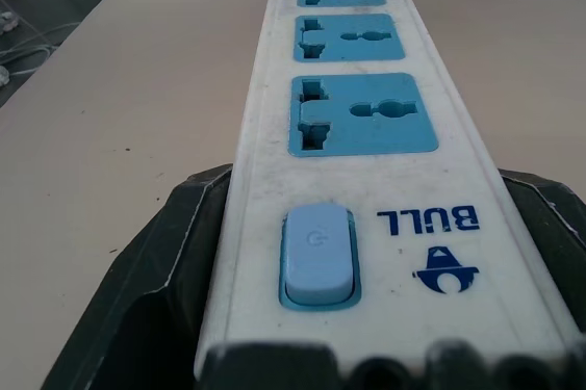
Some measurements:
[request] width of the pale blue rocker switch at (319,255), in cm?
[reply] Around 1.1 cm across.
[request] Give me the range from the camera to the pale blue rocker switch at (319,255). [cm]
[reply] It's about 6.4 cm away.
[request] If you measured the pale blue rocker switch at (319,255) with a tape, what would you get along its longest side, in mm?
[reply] Approximately 16 mm.
